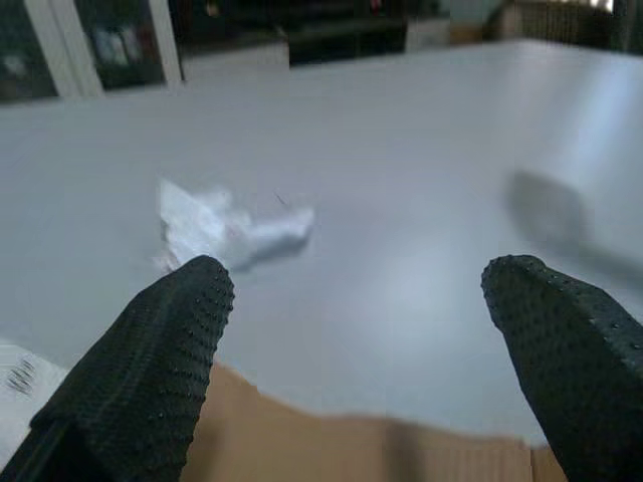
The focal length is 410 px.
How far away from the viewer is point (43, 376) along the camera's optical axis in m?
0.159

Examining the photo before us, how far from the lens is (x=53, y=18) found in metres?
1.101

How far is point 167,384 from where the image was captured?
6.6 centimetres

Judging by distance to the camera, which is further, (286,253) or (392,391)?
(286,253)

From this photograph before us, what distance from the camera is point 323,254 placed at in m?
0.272

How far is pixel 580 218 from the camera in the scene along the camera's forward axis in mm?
310

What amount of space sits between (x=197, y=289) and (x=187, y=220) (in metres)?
0.195

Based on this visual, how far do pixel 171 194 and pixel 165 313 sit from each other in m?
0.236

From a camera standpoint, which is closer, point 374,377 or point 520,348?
point 520,348

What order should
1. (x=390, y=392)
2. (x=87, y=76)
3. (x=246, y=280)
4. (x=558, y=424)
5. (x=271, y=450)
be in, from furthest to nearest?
(x=87, y=76)
(x=246, y=280)
(x=390, y=392)
(x=271, y=450)
(x=558, y=424)

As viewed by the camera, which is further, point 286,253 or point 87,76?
point 87,76

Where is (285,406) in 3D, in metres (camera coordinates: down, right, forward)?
(0.070, -0.016, 0.173)

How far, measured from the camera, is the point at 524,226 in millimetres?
301

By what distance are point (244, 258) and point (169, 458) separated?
188 mm

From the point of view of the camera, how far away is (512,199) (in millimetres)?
335

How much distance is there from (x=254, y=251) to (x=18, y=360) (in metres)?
0.128

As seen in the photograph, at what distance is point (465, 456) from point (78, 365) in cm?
14.5

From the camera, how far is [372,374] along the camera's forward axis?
0.633 feet

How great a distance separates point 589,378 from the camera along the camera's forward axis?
0.212ft

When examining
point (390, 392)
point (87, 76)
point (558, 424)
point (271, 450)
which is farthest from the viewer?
point (87, 76)

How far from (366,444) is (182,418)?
10.9 centimetres

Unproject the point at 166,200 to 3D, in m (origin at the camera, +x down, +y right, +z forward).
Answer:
(-0.029, -0.110, 0.283)

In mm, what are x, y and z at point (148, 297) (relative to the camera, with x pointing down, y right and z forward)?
(10, -32, 75)
